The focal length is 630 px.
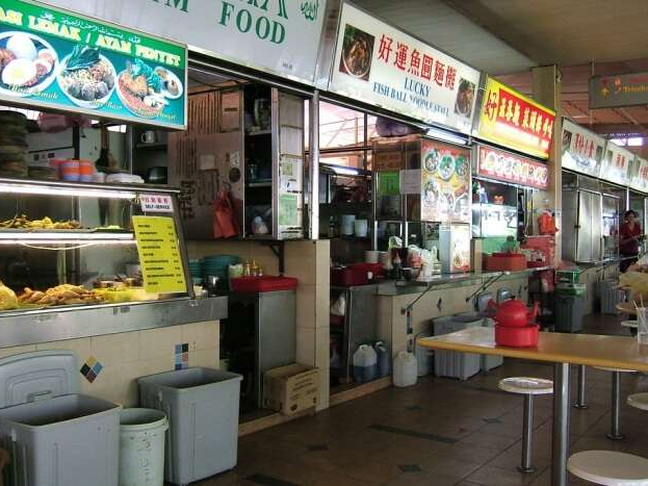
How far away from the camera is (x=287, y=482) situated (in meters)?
4.16

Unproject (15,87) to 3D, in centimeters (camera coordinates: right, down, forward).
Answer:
(-173, -87, 353)

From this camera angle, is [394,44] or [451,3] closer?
[394,44]

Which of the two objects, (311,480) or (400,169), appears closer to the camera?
(311,480)

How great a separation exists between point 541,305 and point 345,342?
5.41m

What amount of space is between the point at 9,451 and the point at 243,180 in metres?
3.38

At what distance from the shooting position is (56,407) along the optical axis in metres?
3.48

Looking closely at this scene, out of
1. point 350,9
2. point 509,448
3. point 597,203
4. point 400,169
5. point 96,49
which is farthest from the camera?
point 597,203

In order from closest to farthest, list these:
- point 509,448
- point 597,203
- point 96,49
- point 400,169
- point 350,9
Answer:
point 96,49, point 509,448, point 350,9, point 400,169, point 597,203

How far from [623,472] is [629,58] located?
1016 cm

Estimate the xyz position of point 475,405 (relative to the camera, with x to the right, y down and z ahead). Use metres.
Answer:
(1.46, 1.56, 6.12)

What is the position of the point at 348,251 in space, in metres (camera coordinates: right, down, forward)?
(0.32, 0.11, 8.24)

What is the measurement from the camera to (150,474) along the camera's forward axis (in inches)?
143

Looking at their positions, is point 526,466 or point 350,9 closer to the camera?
point 526,466

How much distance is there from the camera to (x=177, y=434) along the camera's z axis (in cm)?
387

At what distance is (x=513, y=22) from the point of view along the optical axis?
29.3 feet

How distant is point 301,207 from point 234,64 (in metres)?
1.49

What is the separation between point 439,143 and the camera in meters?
8.14

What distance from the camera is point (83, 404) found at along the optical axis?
11.6ft

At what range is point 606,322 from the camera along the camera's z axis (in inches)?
473

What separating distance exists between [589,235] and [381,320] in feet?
26.3

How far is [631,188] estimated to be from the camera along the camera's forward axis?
17219 mm

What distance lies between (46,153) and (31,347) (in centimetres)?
319
